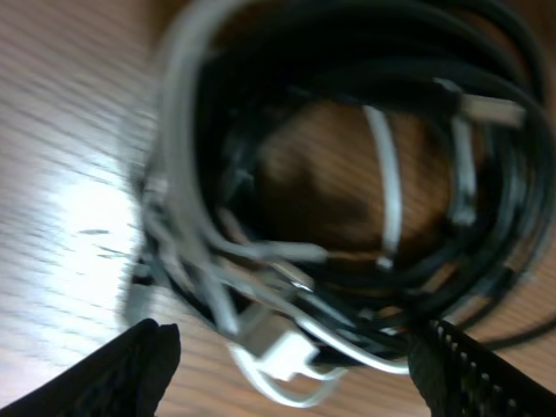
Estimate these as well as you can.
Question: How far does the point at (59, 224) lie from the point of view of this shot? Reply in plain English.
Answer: The distance between the lens and the point at (59, 224) is 0.118 m.

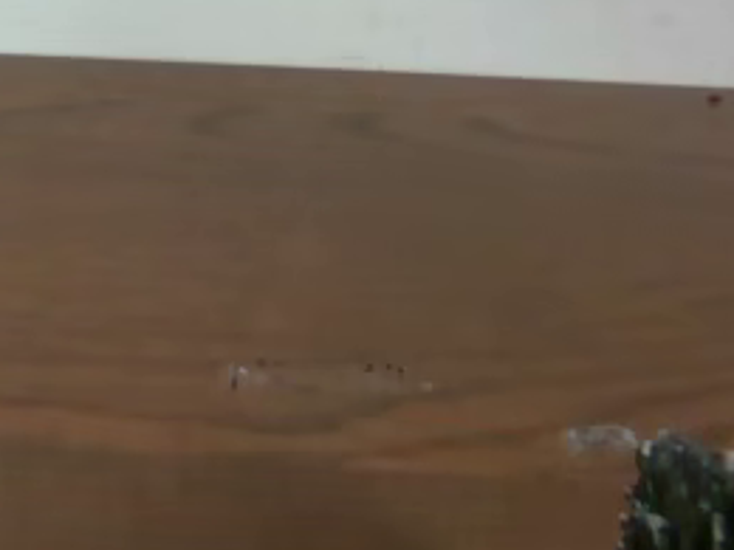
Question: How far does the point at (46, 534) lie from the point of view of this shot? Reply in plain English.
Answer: The distance between the lens and the point at (46, 534) is 0.284 m.

